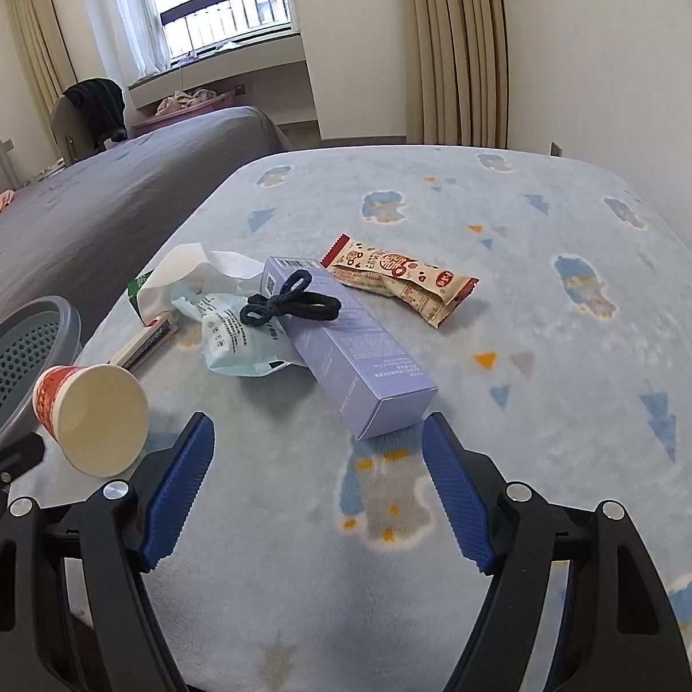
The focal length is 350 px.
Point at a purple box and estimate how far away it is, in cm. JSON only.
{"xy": [374, 385], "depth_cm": 16.7}
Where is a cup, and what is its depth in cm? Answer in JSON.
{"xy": [93, 410], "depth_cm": 17.7}
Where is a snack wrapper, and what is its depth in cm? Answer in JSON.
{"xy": [429, 289], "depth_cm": 23.5}
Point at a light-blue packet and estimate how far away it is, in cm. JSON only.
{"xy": [234, 348], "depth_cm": 20.0}
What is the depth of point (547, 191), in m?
0.37
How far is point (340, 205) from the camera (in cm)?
39.6
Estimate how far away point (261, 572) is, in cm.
15.1
